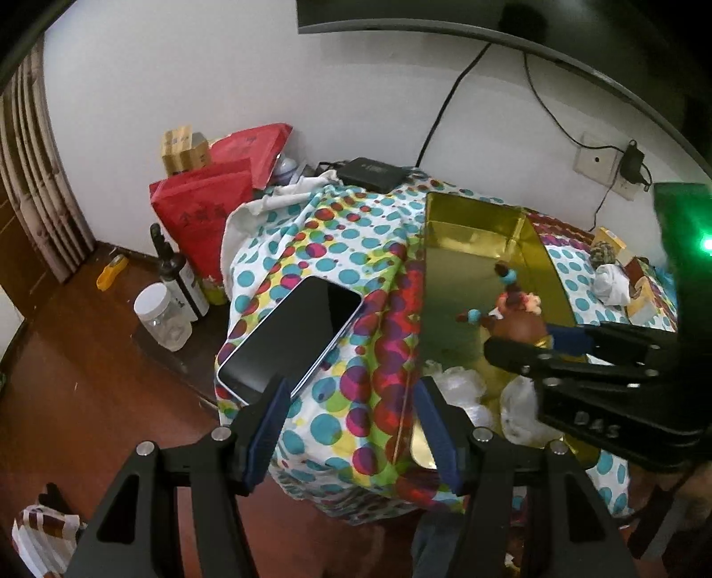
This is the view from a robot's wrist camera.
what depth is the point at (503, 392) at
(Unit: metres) 0.192
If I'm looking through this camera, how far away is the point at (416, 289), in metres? 0.291
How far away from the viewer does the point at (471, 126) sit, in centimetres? 38.6
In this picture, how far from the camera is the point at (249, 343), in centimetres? 24.2
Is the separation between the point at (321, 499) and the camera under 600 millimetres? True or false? true
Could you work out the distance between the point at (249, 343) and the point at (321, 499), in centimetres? 20.1
